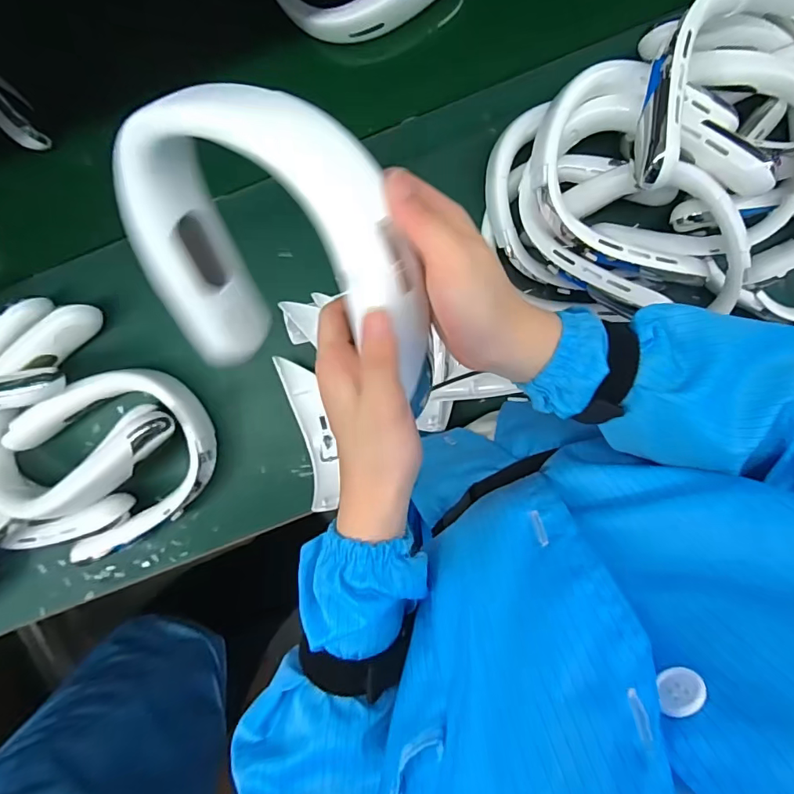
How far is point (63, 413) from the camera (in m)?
0.528
